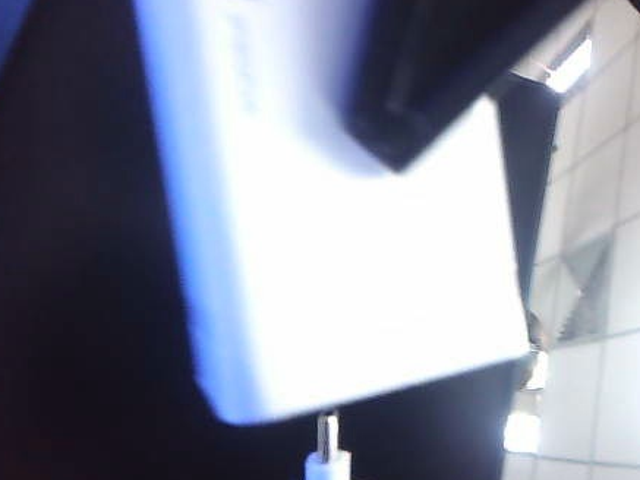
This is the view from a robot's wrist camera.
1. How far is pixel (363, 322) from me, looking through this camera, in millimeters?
88 mm
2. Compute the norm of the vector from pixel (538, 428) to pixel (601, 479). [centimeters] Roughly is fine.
61 cm
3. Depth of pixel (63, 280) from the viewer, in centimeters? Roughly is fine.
41 cm
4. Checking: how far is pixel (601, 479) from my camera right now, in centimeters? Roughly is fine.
256 cm
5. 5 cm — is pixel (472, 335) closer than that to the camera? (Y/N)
N
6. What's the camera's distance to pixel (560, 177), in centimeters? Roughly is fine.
367 cm
